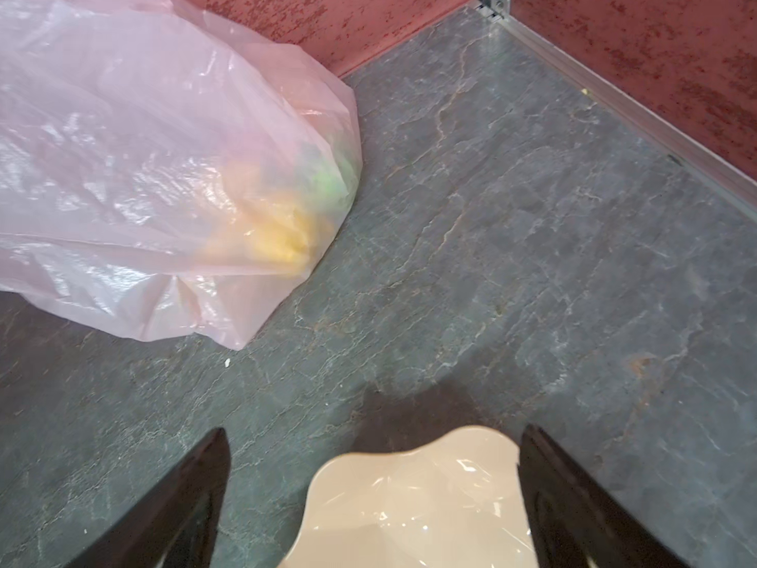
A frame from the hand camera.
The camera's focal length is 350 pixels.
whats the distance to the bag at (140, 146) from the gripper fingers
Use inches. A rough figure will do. 10 inches
